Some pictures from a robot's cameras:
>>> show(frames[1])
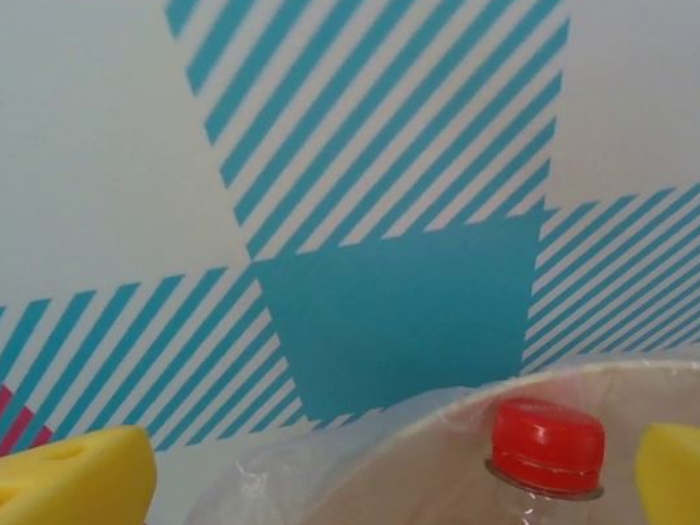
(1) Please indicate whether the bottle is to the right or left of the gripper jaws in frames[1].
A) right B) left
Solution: A
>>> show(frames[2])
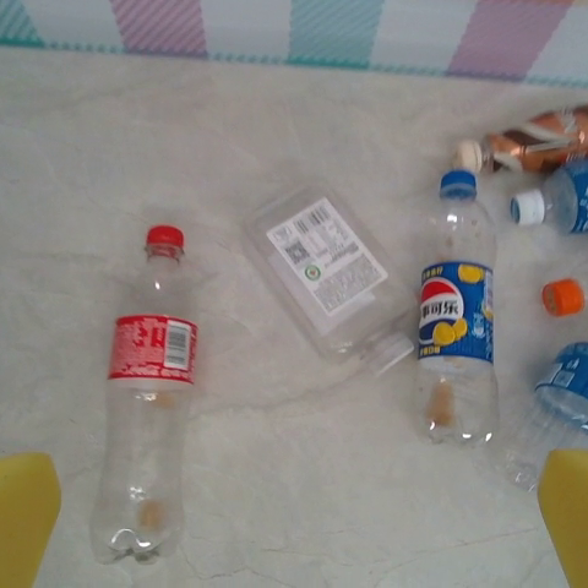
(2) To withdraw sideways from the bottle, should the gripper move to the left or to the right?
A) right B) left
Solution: B
